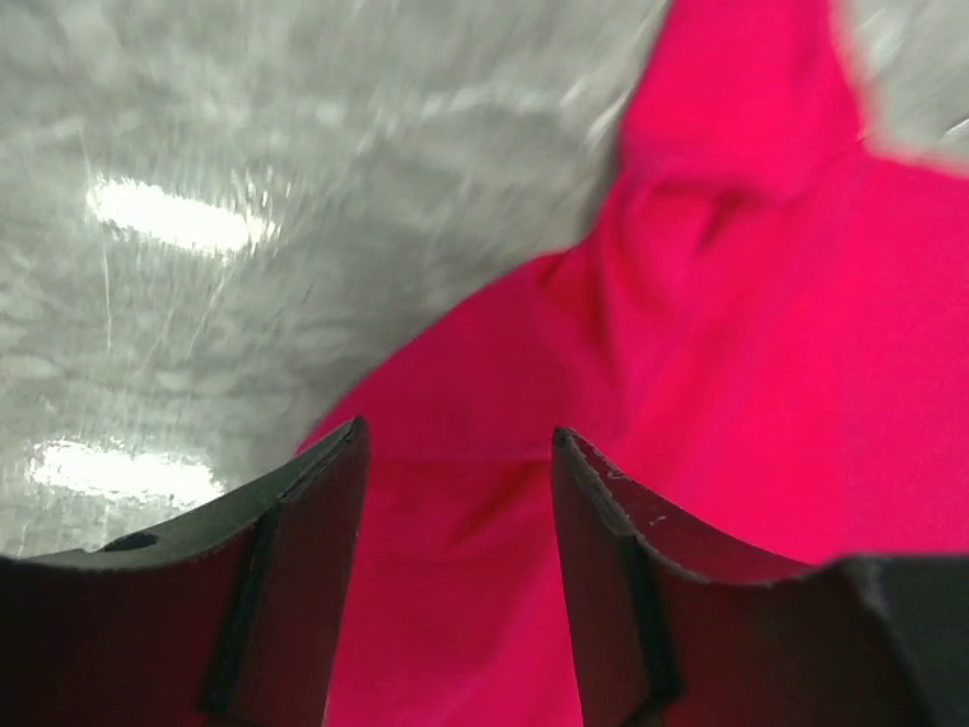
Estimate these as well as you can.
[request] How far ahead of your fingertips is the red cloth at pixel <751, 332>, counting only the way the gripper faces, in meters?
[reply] 0.092 meters
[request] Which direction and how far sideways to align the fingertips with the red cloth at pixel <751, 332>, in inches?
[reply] 4.7 inches to the right
